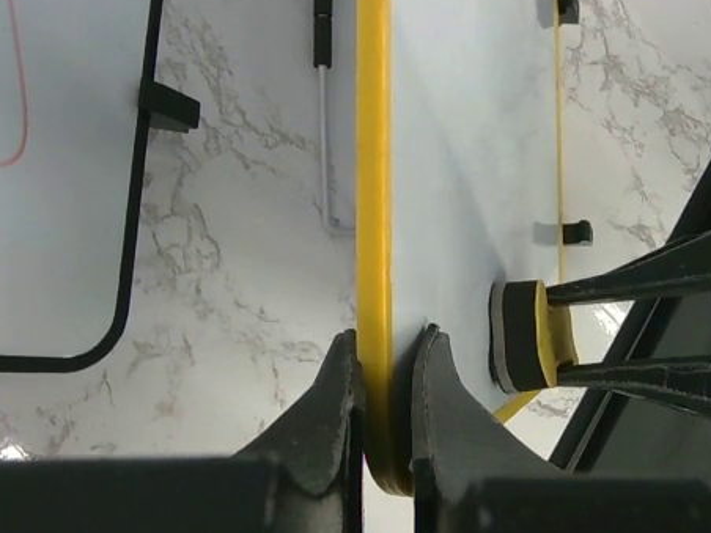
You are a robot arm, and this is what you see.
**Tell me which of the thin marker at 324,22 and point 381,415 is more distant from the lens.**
The thin marker at 324,22, it's more distant.

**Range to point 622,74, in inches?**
Roughly 17 in from the viewpoint.

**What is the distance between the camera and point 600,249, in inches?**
Roughly 16 in from the viewpoint.

